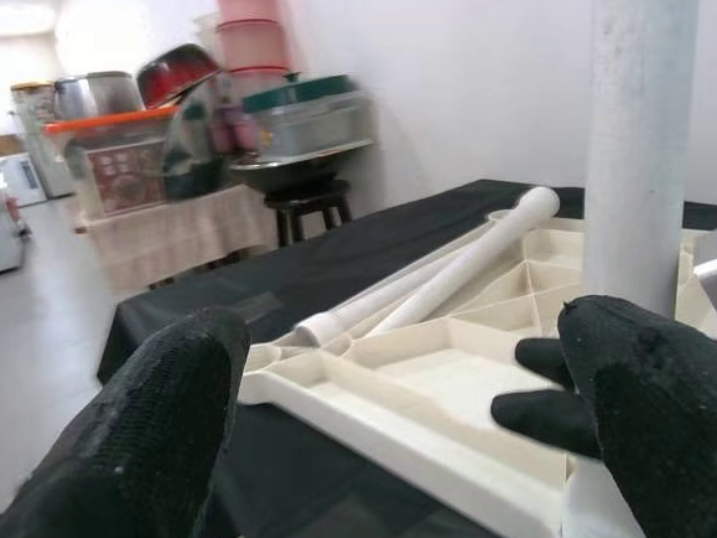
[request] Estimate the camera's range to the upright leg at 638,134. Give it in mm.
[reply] 201 mm or so.
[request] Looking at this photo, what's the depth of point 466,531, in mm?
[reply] 320 mm.
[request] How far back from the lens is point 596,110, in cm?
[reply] Estimated at 21.2 cm.
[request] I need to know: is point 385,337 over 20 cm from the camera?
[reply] yes
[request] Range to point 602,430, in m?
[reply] Close to 0.080 m.
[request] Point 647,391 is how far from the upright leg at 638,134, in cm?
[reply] Straight line: 16.4 cm.
